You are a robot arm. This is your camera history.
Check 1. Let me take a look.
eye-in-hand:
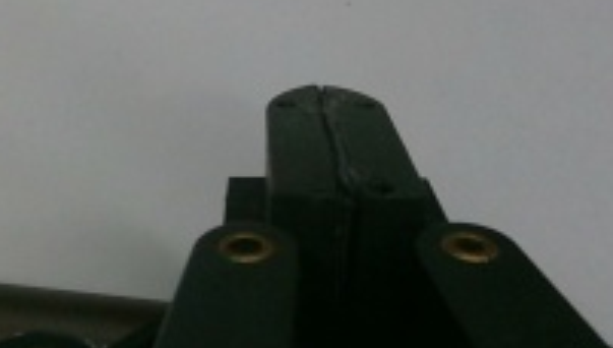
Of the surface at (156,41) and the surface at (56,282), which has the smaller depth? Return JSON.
{"value": "surface at (56,282)"}
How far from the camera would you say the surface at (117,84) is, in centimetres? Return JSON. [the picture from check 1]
{"value_cm": 15.1}
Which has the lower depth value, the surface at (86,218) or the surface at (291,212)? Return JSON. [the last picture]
{"value": "surface at (291,212)"}
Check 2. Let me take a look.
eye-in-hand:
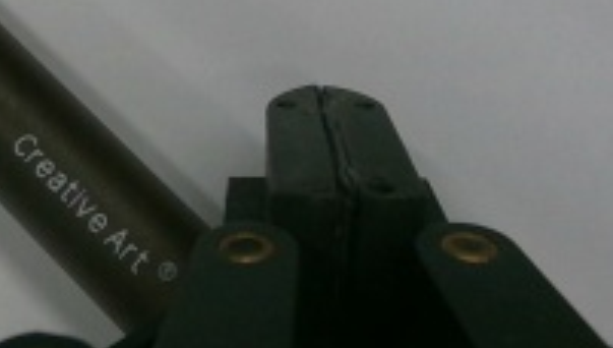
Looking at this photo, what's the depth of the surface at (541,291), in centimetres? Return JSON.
{"value_cm": 6.5}
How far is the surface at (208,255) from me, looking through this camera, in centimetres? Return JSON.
{"value_cm": 6.8}
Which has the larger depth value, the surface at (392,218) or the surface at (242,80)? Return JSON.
{"value": "surface at (242,80)"}
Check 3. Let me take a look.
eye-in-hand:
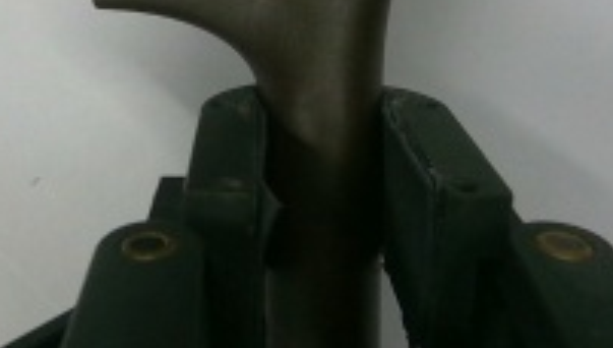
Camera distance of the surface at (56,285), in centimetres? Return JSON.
{"value_cm": 13.4}
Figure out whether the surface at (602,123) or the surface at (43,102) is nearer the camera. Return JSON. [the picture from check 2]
{"value": "surface at (43,102)"}
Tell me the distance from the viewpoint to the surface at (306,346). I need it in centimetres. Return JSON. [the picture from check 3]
{"value_cm": 9.2}
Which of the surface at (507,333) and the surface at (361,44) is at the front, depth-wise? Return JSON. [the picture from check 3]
{"value": "surface at (507,333)"}
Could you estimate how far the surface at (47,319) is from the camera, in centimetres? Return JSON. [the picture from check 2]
{"value_cm": 10.6}
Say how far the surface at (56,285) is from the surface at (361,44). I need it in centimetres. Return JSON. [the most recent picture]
{"value_cm": 8.2}
